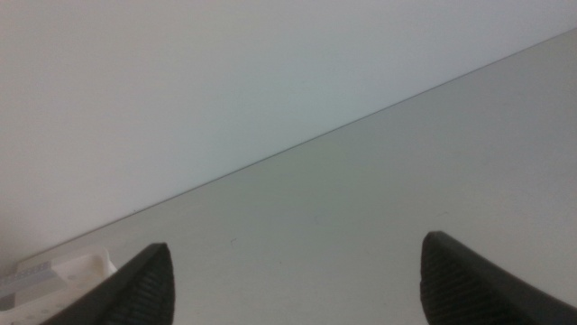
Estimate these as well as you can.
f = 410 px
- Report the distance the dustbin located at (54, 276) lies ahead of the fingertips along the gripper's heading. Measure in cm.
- 24.3cm
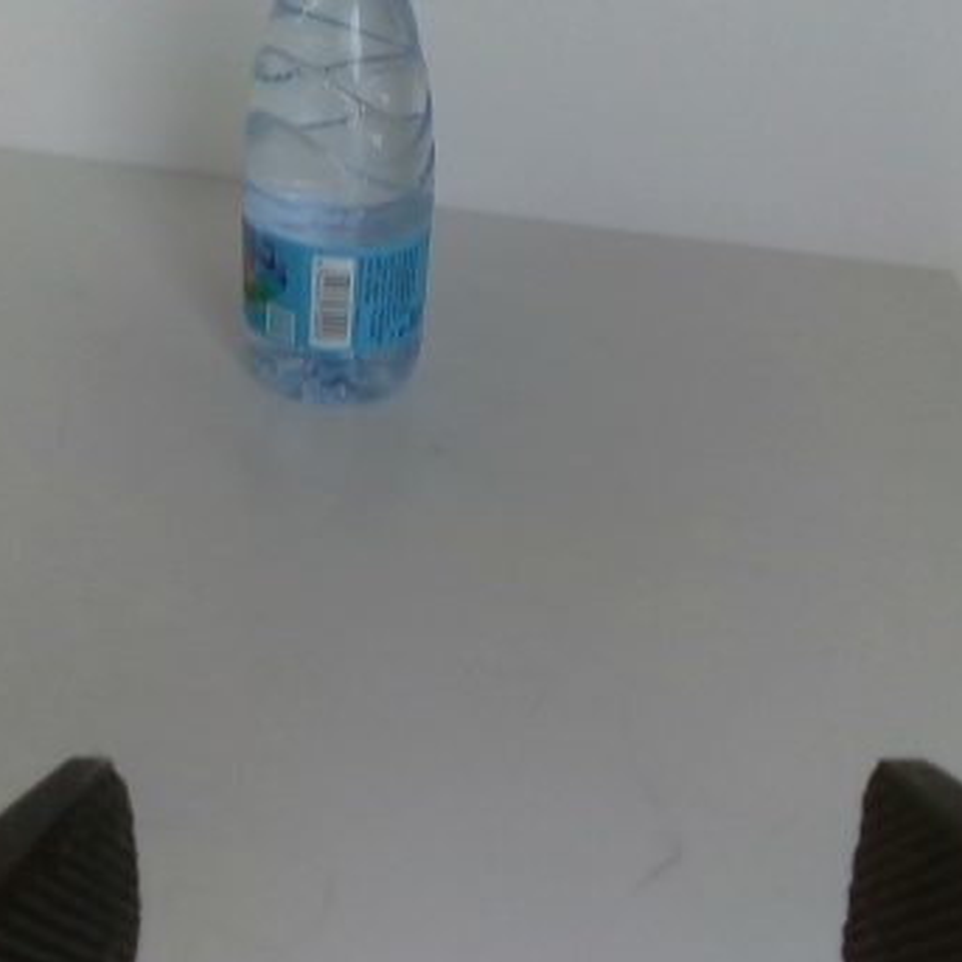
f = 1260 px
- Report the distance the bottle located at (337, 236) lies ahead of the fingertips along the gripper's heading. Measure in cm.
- 31.1cm
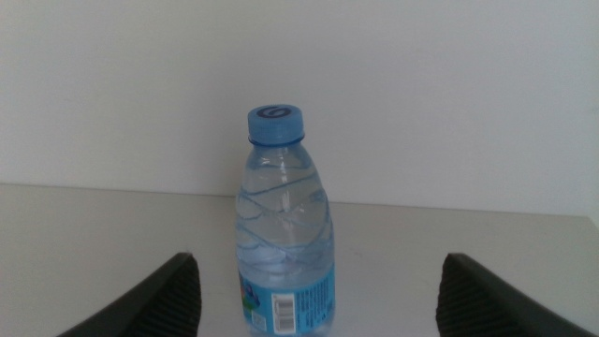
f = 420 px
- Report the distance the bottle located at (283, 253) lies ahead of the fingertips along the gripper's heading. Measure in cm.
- 11.7cm
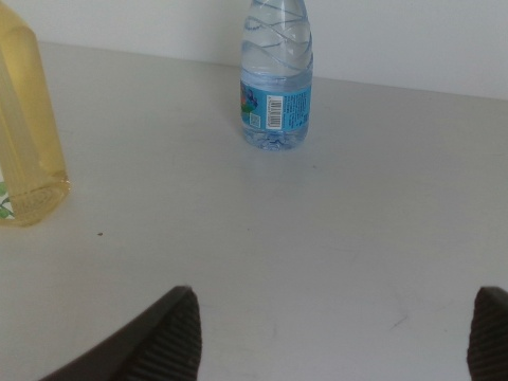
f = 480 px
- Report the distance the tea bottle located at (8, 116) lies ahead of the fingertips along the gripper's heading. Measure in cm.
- 19.2cm
